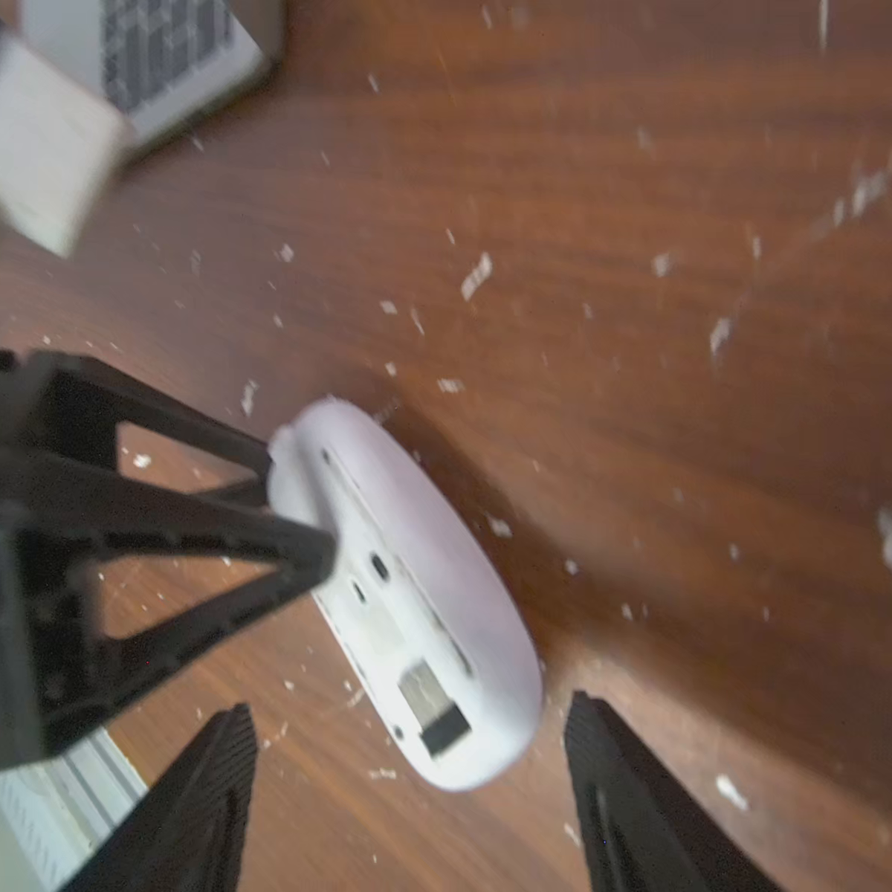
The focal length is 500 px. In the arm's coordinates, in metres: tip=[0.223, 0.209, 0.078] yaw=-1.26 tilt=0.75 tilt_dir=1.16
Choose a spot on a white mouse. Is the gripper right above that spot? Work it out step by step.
White mouse: pixel (418, 608)
Going straight down, the gripper lands at: (478, 669)
Error right in the picture ~ -0.018 m
Error up in the picture ~ 0.011 m
Picture right, in the arm's axes = (cos(yaw), sin(yaw)) = (cos(-1.26), sin(-1.26)) = (0.306, -0.952)
Picture up, in the arm's axes = (-sin(yaw), cos(yaw)) = (0.952, 0.306)
Move = error right * picture right + error up * picture up = -0.018 * (0.306, -0.952) + 0.011 * (0.952, 0.306) = (0.005, 0.021) m
New position = tip + move = (0.223, 0.209) + (0.005, 0.021) = (0.228, 0.230) m
Length of the move = sqrt(0.005**2 + 0.021**2) = 0.022 m
Lined up (within 0.02 m)? 0.022 >= 0.02, so no
